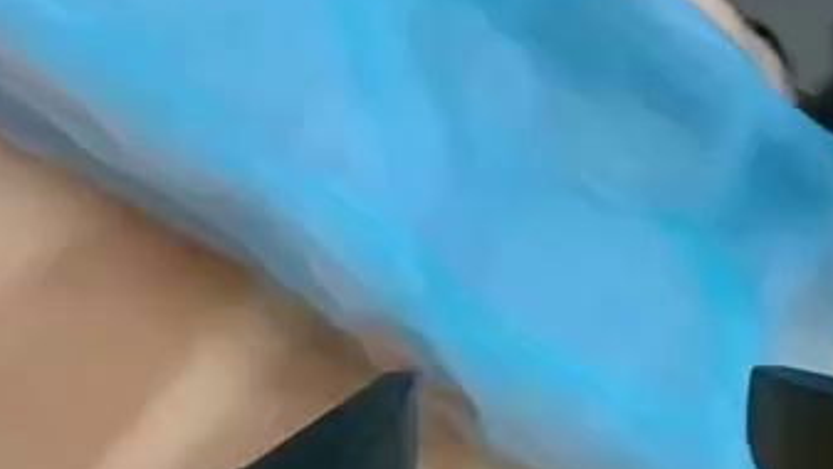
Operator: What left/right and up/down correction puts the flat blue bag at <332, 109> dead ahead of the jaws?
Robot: Shift it 68 mm left and 10 mm up.
